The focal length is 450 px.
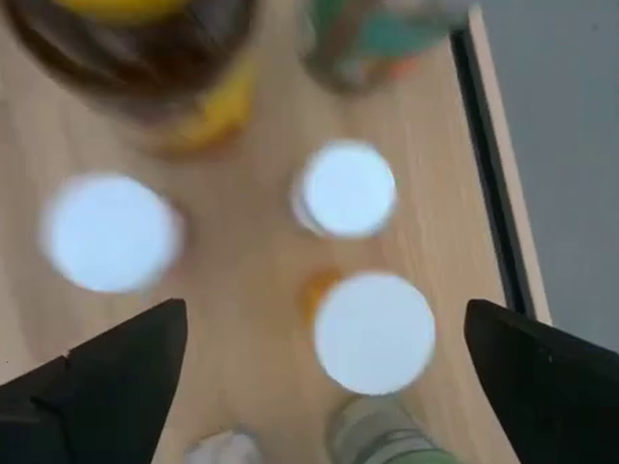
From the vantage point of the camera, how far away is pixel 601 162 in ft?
3.870

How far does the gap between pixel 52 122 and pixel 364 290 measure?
0.208 metres

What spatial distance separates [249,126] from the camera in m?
0.221

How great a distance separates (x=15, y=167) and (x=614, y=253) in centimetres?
133.9

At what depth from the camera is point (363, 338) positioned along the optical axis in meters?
0.158

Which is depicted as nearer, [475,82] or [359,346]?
[359,346]

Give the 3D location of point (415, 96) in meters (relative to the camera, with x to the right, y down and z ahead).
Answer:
(0.055, -0.070, 0.233)

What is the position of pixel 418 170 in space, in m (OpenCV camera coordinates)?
(0.056, -0.032, 0.233)

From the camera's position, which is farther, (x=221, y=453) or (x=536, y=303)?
(x=536, y=303)

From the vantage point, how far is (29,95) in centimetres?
24.8

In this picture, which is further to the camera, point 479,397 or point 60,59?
point 479,397

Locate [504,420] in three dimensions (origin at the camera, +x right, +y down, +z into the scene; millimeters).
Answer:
(40, 39, 93)

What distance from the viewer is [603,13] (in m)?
1.190

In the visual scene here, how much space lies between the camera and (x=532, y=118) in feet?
3.790

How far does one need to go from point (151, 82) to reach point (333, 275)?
0.136 m

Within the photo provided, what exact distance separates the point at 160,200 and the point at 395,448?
0.127 meters

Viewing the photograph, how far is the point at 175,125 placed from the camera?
147 mm

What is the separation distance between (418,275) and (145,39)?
0.171 m

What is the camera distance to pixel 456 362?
23.4 centimetres

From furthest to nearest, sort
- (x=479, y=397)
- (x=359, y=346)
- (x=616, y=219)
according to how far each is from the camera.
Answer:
1. (x=616, y=219)
2. (x=479, y=397)
3. (x=359, y=346)

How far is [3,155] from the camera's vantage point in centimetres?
24.6

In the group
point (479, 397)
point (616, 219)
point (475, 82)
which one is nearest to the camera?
point (479, 397)

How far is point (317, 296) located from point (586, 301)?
3.914 ft
